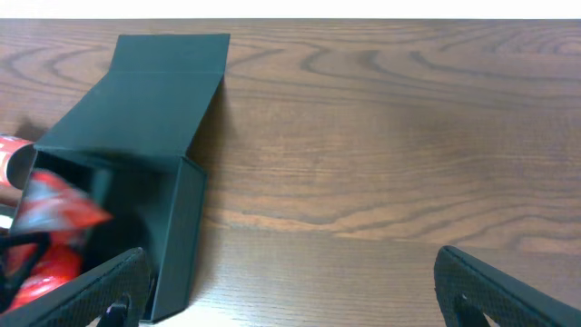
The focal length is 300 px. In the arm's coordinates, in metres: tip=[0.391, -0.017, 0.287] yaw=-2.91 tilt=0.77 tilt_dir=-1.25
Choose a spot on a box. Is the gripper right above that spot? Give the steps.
Box: pixel (115, 145)
Spot straight below the gripper: (309, 267)
Error right in the image ≈ -0.232 m
Error up in the image ≈ 0.139 m
Image right, in the arm's axes = (cos(yaw), sin(yaw)) = (cos(-2.91), sin(-2.91)) = (-0.973, -0.230)
Image up, in the arm's axes = (-sin(yaw), cos(yaw)) = (0.230, -0.973)
Move = error right × image right + error up × image up = -0.232 × (-0.973, -0.230) + 0.139 × (0.230, -0.973) = (0.258, -0.082) m
Target = tip + move = (0.391, -0.017) + (0.258, -0.082) = (0.649, -0.099) m
Length of the move = √(0.258² + (-0.082)²) = 0.271 m
Lined up (within 0.02 m)? 0.271 ≥ 0.02, so no
